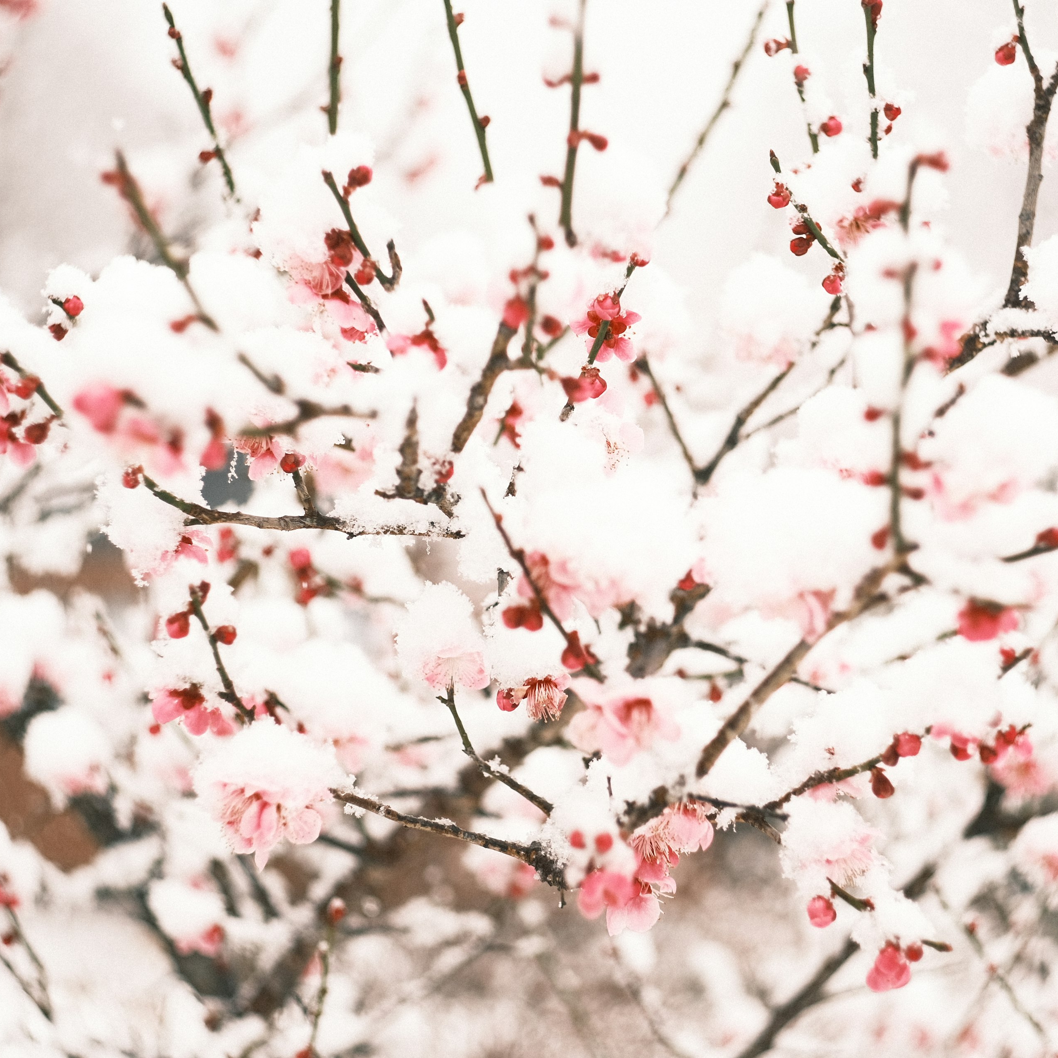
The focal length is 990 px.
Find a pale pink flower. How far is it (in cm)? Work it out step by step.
Location: (264, 819)
Opposite edges: (218, 811), (319, 830)
Size in the image = √((319 − 218)² + (830 − 811)²) = 103 px
True size ≈ 2.5 cm
Depth = focal length × true size ÷ size in the image = 990 × 2.5 ÷ 103 = 24.0 cm
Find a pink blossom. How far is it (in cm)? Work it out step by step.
Location: (621, 727)
Opposite edges: (570, 730), (676, 724)
Size in the image = √((676 − 570)² + (730 − 724)²) = 106 px
True size ≈ 2.3 cm
Depth = focal length × true size ÷ size in the image = 990 × 2.3 ÷ 106 = 21.5 cm
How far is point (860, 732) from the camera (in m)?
0.25
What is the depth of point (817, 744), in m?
0.26
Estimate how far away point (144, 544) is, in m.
0.26
